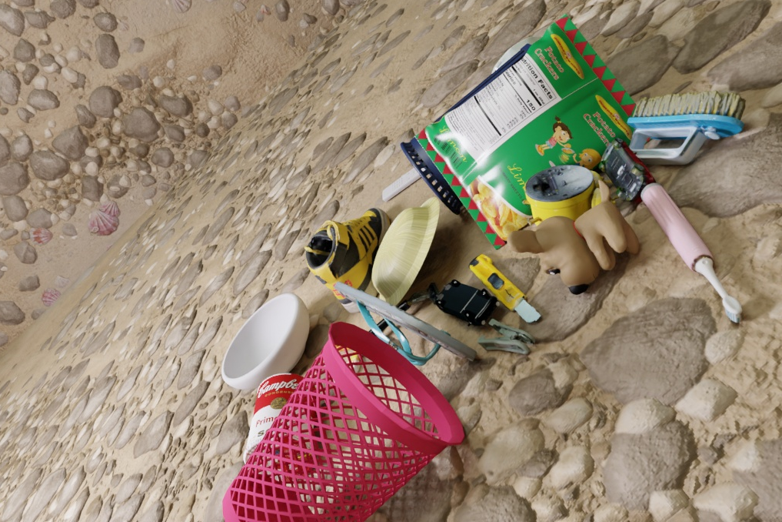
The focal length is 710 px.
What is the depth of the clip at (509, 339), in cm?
80.5
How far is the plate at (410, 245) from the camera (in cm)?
103.4
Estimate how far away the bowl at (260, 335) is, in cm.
114.3
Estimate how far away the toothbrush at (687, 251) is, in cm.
70.3
